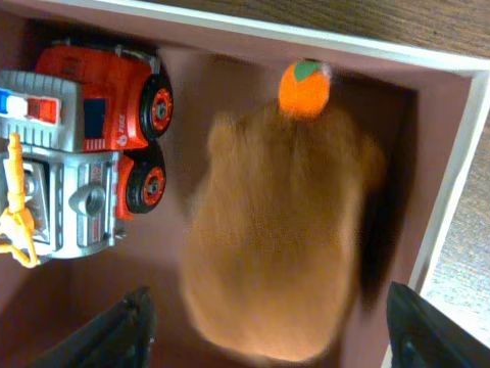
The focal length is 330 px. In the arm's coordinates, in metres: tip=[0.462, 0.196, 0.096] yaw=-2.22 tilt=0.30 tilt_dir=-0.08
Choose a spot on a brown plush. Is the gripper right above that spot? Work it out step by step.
Brown plush: pixel (270, 265)
Where the gripper would land: (277, 254)
Error right in the picture ≈ -0.003 m
Error up in the picture ≈ -0.005 m
Picture right, in the arm's axes = (cos(yaw), sin(yaw)) = (cos(-2.22), sin(-2.22)) = (-0.605, -0.797)
Picture up, in the arm's axes = (-sin(yaw), cos(yaw)) = (0.797, -0.605)
Move = error right * picture right + error up * picture up = -0.003 * (-0.605, -0.797) + (-0.005) * (0.797, -0.605) = (-0.002, 0.005) m
New position = tip + move = (0.462, 0.196) + (-0.002, 0.005) = (0.460, 0.201) m
Distance to move = sqrt((-0.002)^2 + 0.005^2) = 0.005 m
Lined up (within 0.02 m)? 0.005 < 0.02, so yes
